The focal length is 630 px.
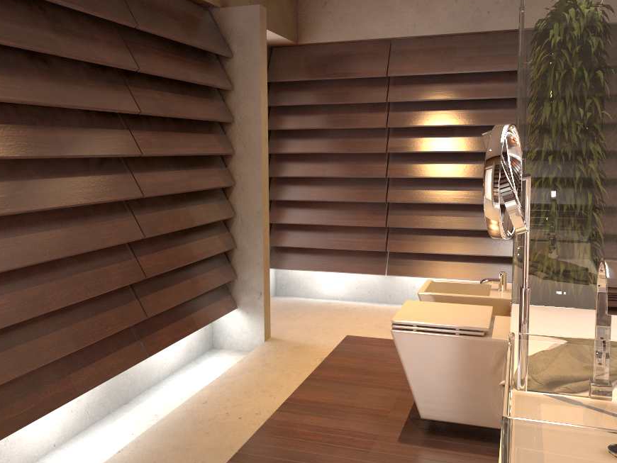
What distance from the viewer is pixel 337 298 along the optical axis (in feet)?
17.1

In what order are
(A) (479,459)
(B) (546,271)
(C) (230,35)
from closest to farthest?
(B) (546,271) → (A) (479,459) → (C) (230,35)

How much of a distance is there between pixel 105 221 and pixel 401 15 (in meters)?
2.98

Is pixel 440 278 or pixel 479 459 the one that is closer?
pixel 479 459

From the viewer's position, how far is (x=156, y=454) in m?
2.43

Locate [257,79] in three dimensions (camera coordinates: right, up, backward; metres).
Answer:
(-0.30, 0.89, -3.66)

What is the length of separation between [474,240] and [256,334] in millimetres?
1839

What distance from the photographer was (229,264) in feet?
12.6

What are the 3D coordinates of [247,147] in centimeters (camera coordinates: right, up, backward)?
(-37, 50, -373)

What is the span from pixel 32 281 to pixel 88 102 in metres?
0.73

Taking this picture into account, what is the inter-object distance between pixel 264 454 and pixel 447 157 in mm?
2928

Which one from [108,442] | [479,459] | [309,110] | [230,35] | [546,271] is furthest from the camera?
[309,110]

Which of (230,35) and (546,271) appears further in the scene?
(230,35)

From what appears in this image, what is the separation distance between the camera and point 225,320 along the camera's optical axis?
3.92 meters

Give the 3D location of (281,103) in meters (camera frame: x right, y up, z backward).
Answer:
(-0.21, 1.01, -4.97)

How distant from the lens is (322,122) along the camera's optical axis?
4905mm

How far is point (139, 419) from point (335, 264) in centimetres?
241

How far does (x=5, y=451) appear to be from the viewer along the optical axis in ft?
7.77

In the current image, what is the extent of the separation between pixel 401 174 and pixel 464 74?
2.83ft

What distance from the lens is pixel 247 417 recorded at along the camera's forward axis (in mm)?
2761

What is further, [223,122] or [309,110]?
[309,110]

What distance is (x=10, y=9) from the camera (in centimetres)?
216

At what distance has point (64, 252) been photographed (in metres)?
2.38
